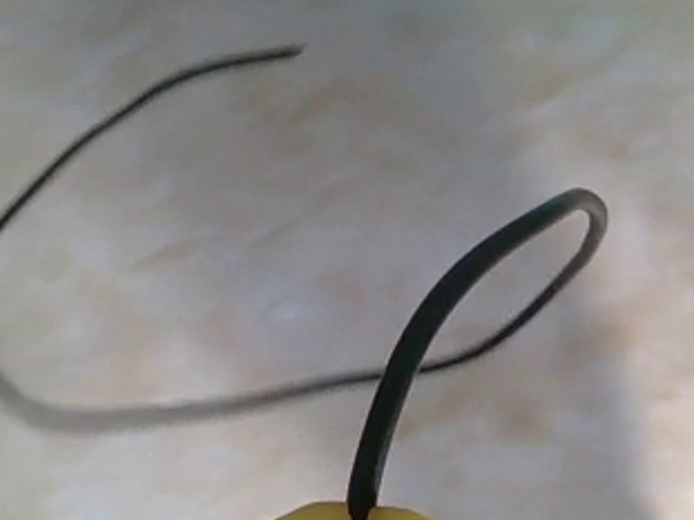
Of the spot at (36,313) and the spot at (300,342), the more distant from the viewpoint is the spot at (300,342).
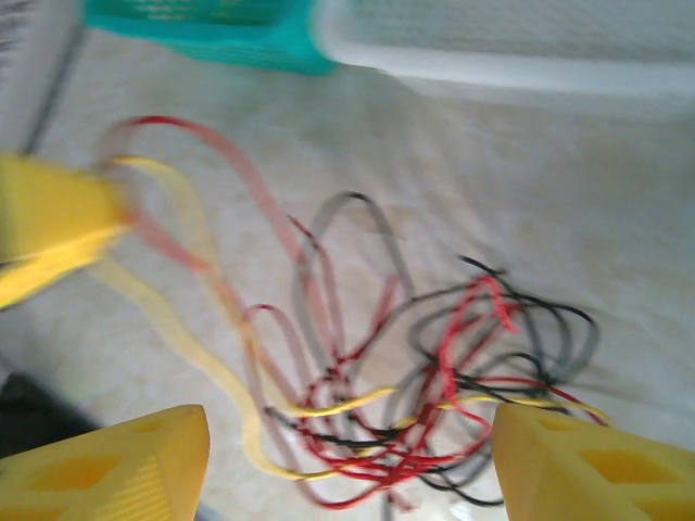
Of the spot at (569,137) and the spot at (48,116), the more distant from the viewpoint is the spot at (48,116).
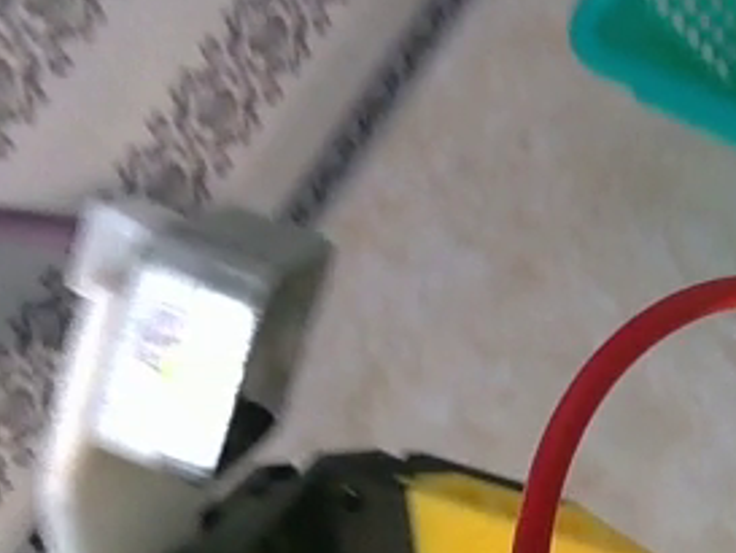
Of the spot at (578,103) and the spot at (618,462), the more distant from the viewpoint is the spot at (578,103).
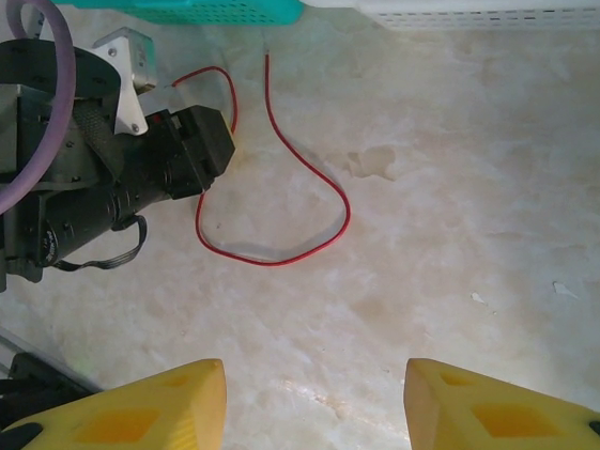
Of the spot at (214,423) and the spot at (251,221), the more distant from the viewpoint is the spot at (251,221).
